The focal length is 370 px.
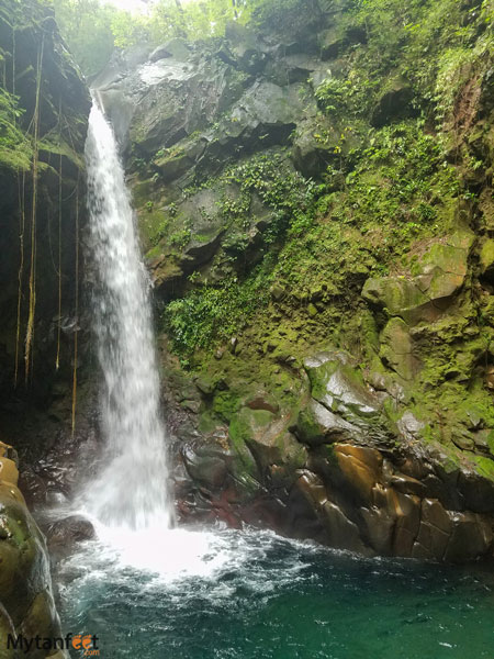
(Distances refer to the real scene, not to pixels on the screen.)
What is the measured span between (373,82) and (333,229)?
425cm

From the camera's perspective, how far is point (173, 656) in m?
3.87

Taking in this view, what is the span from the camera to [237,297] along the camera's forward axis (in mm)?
9320

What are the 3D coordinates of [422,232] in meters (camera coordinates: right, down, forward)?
(3.48, -1.93, 7.39)

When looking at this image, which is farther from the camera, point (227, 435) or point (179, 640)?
point (227, 435)

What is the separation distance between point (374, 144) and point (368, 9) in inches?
193

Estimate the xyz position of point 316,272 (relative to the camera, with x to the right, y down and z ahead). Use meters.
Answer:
(1.55, -1.26, 8.29)

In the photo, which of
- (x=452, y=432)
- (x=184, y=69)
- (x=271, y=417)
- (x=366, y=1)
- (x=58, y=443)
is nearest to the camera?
(x=452, y=432)

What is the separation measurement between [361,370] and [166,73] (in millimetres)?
13073

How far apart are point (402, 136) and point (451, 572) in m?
8.59

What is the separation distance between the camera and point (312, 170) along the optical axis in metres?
9.57

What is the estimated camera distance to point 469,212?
278 inches

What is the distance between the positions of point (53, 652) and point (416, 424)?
5281 mm

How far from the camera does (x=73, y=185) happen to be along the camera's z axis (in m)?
9.26

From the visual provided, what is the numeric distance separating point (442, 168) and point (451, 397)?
15.5 ft

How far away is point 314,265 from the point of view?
840 cm

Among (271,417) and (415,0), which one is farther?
(415,0)

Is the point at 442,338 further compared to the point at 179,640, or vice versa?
the point at 442,338

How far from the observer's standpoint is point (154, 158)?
1193 centimetres

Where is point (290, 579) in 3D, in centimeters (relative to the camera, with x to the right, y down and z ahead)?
(61, 349, 520)

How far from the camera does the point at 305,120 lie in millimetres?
10266

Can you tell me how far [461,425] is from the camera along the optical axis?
5777mm

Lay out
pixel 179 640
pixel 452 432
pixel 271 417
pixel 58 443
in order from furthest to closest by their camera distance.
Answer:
pixel 58 443 → pixel 271 417 → pixel 452 432 → pixel 179 640
